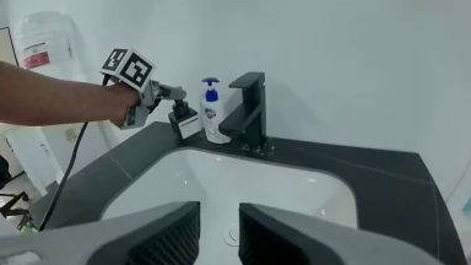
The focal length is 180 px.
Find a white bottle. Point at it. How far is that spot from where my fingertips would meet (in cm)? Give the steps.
Where the fingertips would meet: pixel (208, 196), depth ≈ 10.7 cm
White bottle: pixel (211, 106), depth ≈ 43.7 cm
Ahead = object depth − fingertip depth = 43.7 − 10.7 = 33.0 cm
Right of the fingertips ≈ -1.4 cm
Down from the fingertips ≈ -6.2 cm
Distance = √(ahead² + right² + down²) = √(33.0² + (-1.4)² + (-6.2)²) = 33.6 cm
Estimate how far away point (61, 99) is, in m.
0.25
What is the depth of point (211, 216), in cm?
42.2
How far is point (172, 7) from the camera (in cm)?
45.2
